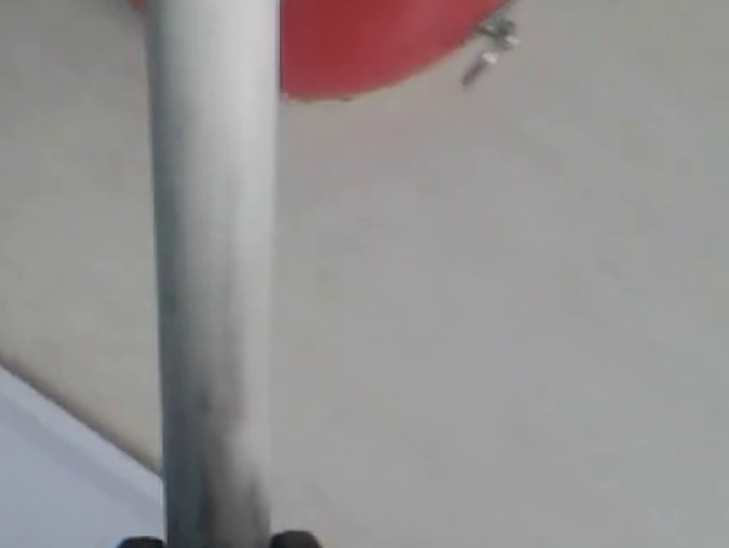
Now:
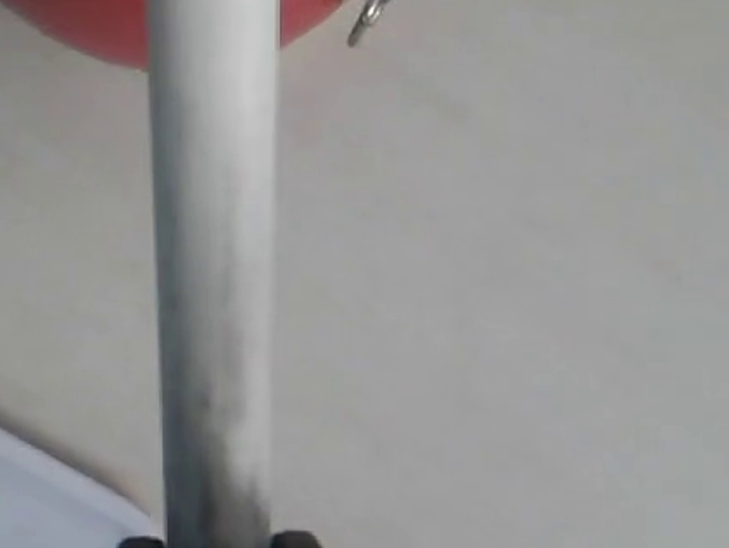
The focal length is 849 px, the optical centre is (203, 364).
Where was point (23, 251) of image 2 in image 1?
[124, 256]
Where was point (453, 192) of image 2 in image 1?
[553, 237]
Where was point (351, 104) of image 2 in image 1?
[458, 143]
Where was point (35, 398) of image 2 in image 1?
[120, 398]
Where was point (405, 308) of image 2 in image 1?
[495, 346]
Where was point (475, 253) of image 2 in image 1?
[571, 298]
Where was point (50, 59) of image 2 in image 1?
hidden
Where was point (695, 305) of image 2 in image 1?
out of view
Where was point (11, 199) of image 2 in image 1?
[118, 206]
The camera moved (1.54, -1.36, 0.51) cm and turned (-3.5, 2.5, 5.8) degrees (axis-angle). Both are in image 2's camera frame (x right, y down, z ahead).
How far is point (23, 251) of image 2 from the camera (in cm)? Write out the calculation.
Same point in image 1: (124, 256)
Lens distortion: small
Corrected for the turn = (124, 256) rotated by (3.5, -2.5, -5.8) degrees = (72, 213)
Parallax in x = 72 - 23 = 49 px
Pixels from centre = 72 - 203 = -131 px
Depth = (focal length × move right - pixels from centre × move ahead) / parallax = (849 × 1.54 - (-131) × 0.51) / 49 = (1307.46 - (-66.81)) / 49 = 1374.27 / 49 = 28.0 cm
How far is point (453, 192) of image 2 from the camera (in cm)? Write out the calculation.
Same point in image 1: (553, 237)
Lens distortion: small
Corrected for the turn = (553, 237) rotated by (3.5, -2.5, -5.8) degrees = (497, 153)
Parallax in x = 497 - 453 = 44 px
Pixels from centre = 497 - 203 = 294 px
Depth = (focal length × move right - pixels from centre × move ahead) / parallax = (849 × 1.54 - 294 × 0.51) / 44 = (1307.46 - 149.94) / 44 = 1157.52 / 44 = 26.3 cm
